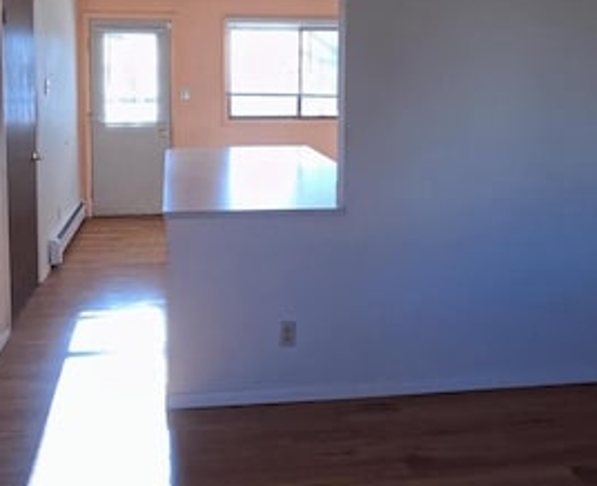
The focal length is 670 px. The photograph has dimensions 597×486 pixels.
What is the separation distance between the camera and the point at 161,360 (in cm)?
350

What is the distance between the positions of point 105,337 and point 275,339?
1.17 meters

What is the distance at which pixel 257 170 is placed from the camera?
3802 millimetres

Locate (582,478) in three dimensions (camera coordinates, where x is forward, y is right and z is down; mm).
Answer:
(2577, 1012, 806)

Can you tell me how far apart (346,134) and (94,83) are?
4.36 meters

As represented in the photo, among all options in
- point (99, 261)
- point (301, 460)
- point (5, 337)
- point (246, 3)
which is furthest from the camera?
point (246, 3)

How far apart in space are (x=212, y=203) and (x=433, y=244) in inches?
39.4

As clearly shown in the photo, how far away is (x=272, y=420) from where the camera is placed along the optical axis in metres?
2.96

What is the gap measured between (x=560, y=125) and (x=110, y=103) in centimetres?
478

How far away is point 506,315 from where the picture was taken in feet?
10.4

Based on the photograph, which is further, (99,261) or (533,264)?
(99,261)

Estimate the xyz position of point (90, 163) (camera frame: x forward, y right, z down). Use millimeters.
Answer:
(6649, -2088, -825)

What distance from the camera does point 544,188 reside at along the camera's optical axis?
10.00 feet

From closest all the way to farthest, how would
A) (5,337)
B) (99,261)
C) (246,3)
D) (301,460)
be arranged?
(301,460), (5,337), (99,261), (246,3)

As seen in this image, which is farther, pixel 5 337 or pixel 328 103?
pixel 328 103

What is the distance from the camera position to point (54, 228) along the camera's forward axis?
5190 millimetres

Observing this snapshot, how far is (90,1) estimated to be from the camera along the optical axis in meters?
6.13

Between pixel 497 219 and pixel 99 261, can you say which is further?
pixel 99 261

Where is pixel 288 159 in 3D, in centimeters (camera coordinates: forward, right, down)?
(419, -6, -55)

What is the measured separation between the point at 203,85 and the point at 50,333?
11.4ft

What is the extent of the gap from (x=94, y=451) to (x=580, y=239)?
2.26 m

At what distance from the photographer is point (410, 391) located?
320 cm

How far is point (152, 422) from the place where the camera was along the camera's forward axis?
2.92m
